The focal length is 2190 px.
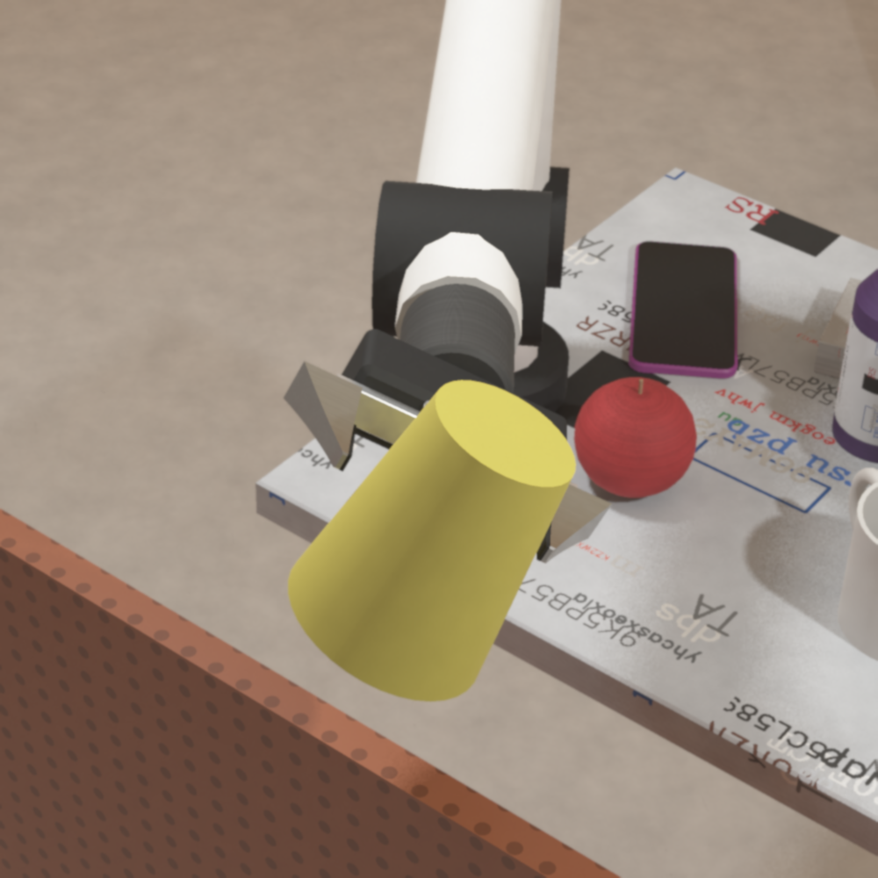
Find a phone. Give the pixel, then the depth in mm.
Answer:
(684,310), 1568 mm

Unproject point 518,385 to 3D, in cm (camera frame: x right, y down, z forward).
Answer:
(5.3, -3.5, 145.0)

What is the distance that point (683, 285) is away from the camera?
159.2 cm

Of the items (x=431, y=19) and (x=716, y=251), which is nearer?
(x=716, y=251)

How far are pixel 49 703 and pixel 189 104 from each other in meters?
2.452

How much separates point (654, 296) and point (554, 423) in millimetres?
614

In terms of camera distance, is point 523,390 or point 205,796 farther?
point 523,390

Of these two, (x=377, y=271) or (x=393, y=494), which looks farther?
(x=377, y=271)

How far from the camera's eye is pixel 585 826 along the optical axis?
7.691 ft

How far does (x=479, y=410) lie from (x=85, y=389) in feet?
6.851

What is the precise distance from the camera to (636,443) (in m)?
1.370

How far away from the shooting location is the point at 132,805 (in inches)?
44.91

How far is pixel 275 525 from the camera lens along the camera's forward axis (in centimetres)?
271.0

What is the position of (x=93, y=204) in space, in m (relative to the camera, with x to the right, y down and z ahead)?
(-0.514, -0.349, 3.260)

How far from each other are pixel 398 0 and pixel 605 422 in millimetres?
2521

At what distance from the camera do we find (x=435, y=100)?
115.2 centimetres

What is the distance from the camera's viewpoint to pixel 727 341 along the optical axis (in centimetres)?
154.0

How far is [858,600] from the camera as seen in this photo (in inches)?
51.11
